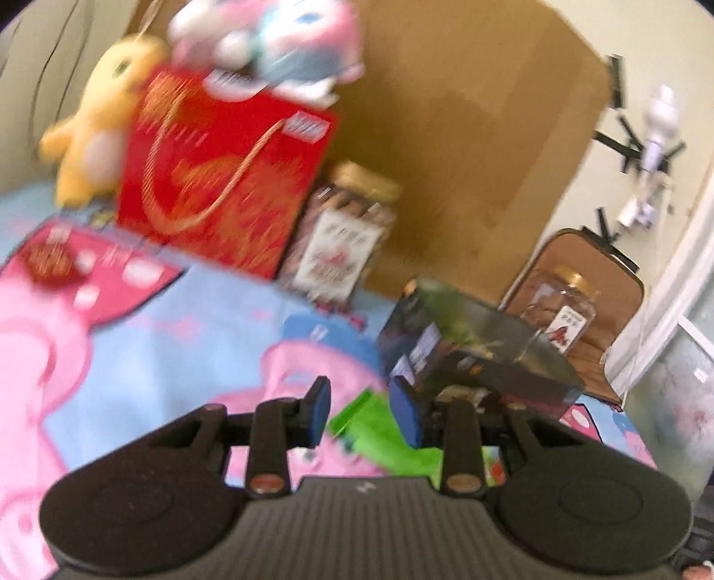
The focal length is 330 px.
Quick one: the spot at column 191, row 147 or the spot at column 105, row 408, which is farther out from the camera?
The spot at column 191, row 147
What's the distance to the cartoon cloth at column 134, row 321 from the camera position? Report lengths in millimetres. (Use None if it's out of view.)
~213 mm
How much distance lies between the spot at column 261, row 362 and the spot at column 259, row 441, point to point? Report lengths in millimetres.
~187 mm
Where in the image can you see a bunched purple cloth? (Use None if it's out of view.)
None
